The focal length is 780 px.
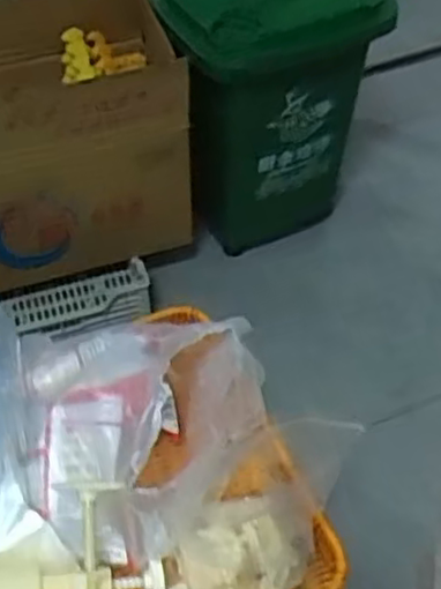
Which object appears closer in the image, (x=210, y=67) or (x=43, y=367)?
(x=43, y=367)

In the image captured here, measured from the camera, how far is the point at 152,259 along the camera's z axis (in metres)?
1.753

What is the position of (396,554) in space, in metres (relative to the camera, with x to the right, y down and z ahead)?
(0.346, 0.513, 1.553)

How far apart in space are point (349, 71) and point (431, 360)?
710mm

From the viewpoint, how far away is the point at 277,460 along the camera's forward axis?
0.586 m

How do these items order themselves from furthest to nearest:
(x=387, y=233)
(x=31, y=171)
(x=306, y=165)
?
(x=387, y=233), (x=306, y=165), (x=31, y=171)

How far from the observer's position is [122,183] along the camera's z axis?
1.524 metres

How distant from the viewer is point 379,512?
156.8cm

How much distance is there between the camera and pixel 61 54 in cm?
156.8

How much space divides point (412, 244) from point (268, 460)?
1.495 metres

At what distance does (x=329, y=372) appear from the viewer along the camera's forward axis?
1.827 meters

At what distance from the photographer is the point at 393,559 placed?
60.87 inches

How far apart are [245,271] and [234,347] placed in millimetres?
1218

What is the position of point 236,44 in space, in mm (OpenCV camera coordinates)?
(26, -431, 1379)

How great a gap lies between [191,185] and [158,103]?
26.9cm

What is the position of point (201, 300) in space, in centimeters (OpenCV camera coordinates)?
(-4.4, 1.5, 181.7)

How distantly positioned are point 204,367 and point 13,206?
929 millimetres

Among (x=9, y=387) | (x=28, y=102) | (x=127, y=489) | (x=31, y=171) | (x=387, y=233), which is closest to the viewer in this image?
(x=127, y=489)

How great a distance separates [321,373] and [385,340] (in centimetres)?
19.0

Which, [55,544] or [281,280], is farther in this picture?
[281,280]

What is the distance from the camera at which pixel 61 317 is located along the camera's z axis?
5.480 feet

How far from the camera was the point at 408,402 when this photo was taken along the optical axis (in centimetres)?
179.1

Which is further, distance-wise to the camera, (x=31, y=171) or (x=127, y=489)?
(x=31, y=171)
